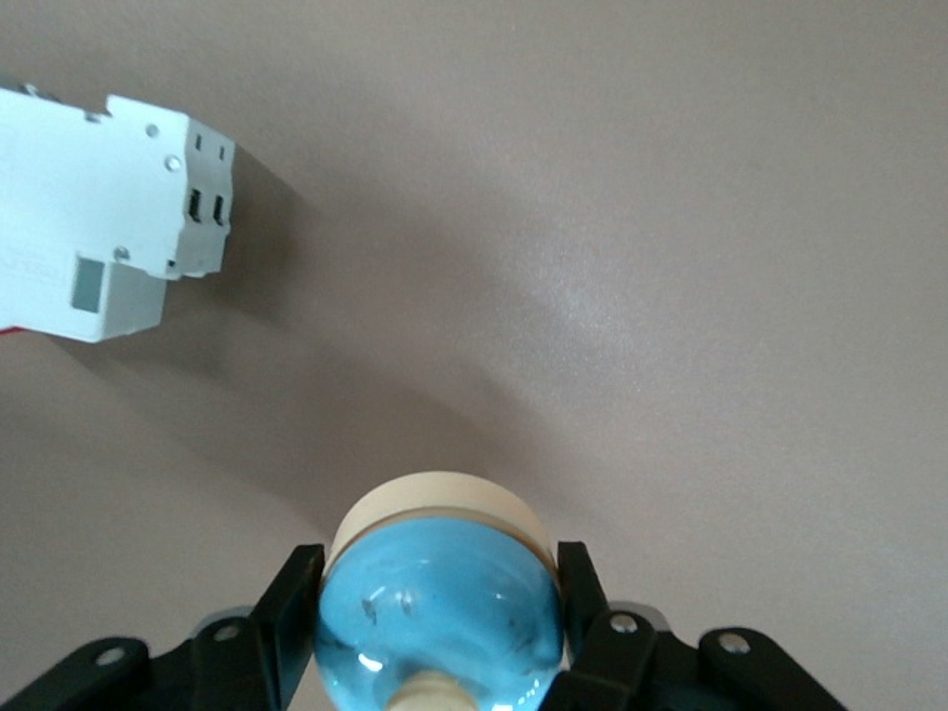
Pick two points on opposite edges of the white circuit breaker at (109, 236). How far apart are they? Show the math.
Physical size ≈ 6.4 cm
Endpoints: (104, 337), (118, 98)
Size in pixels = √((118 − 104)² + (337 − 98)²) = 239 px
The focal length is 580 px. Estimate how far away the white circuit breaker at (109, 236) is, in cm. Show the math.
Depth = focal length × physical size / size in pixels = 580 × 6.4 / 239 = 15.5 cm
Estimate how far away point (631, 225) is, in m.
0.194
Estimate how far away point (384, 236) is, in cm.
18.9
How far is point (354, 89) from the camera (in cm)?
18.1
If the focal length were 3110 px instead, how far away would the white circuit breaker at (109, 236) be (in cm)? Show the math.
Depth = focal length × physical size / size in pixels = 3110 × 6.4 / 239 = 83.3 cm
